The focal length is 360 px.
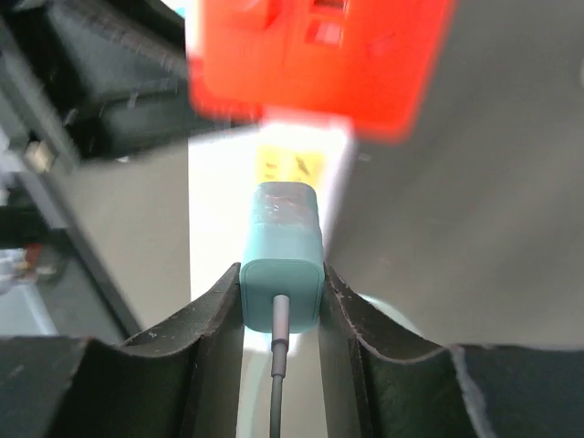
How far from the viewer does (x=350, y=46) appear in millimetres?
92

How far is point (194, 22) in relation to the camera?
0.091 m

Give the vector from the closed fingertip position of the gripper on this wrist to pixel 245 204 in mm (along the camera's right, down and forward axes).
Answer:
(-24, -30, 61)

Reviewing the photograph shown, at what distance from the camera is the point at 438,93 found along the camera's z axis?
24.3 centimetres

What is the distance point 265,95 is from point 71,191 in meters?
0.470

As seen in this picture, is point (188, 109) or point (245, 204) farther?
point (245, 204)

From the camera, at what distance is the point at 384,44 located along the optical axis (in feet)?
0.301

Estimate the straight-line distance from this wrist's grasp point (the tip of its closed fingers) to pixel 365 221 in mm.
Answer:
136

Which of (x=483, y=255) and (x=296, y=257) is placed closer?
(x=296, y=257)

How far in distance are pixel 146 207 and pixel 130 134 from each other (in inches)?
9.97

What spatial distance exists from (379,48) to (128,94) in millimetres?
108

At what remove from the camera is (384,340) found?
7.1 cm

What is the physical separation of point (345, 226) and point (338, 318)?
19.2 centimetres

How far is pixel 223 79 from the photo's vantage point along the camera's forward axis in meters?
0.098

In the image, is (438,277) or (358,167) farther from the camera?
(358,167)

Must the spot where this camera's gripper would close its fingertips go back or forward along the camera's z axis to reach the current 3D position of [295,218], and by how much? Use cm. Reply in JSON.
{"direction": "back", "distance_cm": 2.3}

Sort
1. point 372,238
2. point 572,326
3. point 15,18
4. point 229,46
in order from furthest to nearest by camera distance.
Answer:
point 372,238 → point 572,326 → point 15,18 → point 229,46

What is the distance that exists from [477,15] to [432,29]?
185 millimetres

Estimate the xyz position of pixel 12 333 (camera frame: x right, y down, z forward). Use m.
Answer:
(-0.442, 0.176, 0.558)

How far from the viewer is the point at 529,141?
0.216 meters

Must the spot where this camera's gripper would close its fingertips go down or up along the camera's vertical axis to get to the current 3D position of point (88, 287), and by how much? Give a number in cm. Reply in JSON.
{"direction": "down", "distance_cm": 6.5}

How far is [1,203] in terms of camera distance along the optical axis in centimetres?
54.3

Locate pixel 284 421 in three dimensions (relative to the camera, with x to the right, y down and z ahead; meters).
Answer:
(-0.002, 0.062, 0.110)

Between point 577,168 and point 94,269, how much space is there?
490mm

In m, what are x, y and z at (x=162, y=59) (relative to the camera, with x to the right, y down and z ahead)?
(-0.052, -0.065, 0.142)

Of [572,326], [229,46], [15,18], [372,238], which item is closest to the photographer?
[229,46]

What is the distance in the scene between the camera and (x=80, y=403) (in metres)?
0.030
